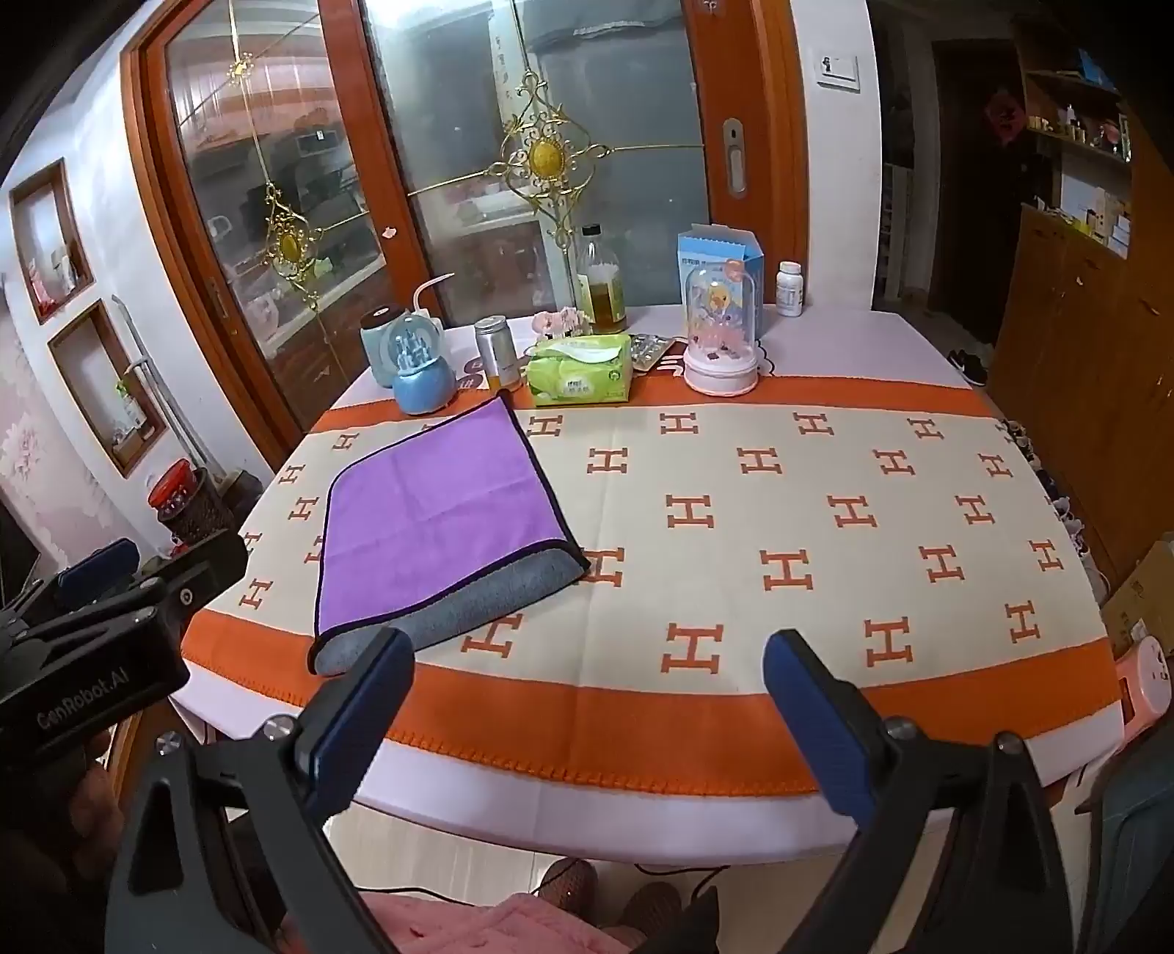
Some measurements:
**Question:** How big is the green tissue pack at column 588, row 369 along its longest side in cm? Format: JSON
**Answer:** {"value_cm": 14.1}

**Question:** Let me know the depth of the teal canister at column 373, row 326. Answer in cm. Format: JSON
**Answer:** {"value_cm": 68.1}

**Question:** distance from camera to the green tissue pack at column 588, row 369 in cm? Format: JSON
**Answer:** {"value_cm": 56.6}

